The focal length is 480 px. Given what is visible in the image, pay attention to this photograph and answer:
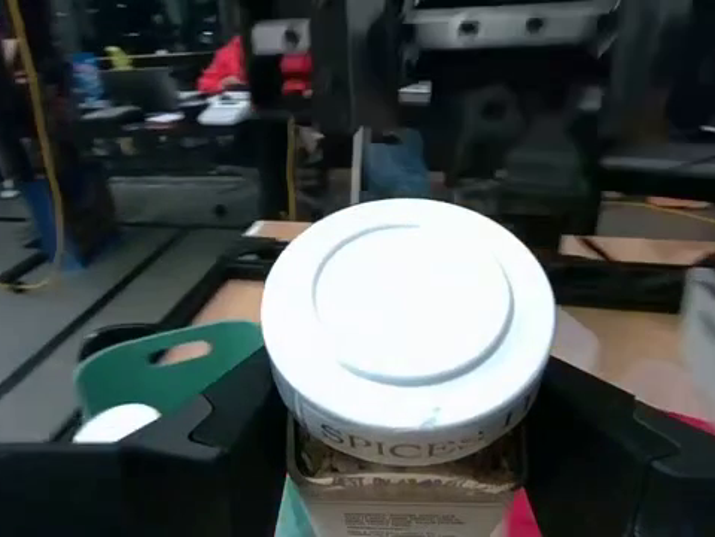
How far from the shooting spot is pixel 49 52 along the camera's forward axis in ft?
6.310

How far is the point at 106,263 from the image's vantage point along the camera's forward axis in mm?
2453

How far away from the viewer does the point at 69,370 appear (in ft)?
5.684

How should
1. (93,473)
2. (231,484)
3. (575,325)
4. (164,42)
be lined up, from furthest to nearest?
1. (164,42)
2. (575,325)
3. (231,484)
4. (93,473)

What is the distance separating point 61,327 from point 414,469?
228.5 cm

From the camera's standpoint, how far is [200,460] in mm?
55

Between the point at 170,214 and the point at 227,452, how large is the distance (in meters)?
3.166

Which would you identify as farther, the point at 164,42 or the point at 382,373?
the point at 164,42

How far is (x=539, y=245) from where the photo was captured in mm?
518

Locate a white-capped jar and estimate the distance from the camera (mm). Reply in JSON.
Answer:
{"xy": [408, 351], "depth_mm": 67}

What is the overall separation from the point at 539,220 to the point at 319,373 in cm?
47.6

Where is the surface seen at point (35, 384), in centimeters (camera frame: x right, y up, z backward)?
(-116.3, -41.6, -167.6)

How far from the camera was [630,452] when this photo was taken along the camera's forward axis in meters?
0.062

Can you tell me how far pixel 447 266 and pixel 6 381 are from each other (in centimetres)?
211.5

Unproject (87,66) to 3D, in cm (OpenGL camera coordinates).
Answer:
(-129.4, 96.5, -224.7)

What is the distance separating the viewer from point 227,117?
1.742 m

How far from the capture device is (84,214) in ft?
8.038

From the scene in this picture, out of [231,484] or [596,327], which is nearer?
[231,484]
